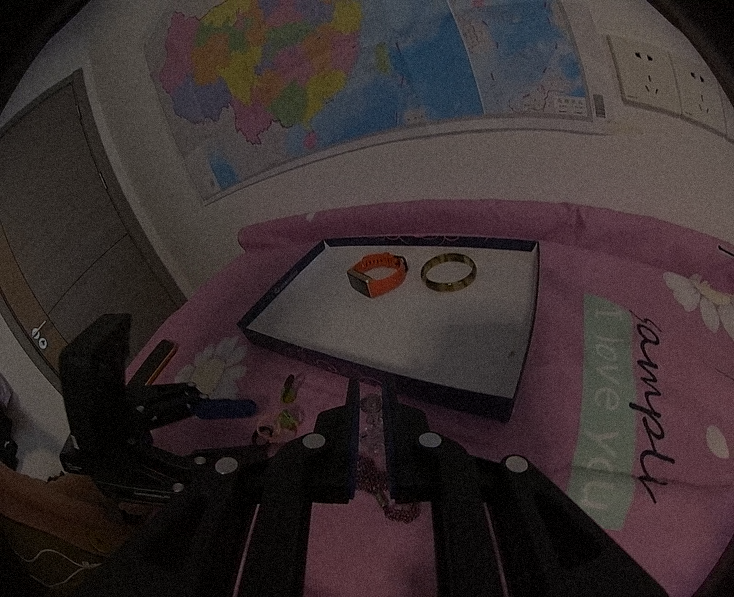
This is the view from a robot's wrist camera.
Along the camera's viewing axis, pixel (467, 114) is 10 inches out.
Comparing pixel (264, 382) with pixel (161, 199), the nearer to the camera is pixel (264, 382).
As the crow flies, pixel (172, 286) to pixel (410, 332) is 59 inches.
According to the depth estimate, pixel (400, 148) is 13 inches from the camera.
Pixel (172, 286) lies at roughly 49 inches from the camera.
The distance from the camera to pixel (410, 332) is 10 inches.
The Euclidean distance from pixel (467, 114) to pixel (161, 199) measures 45 inches.
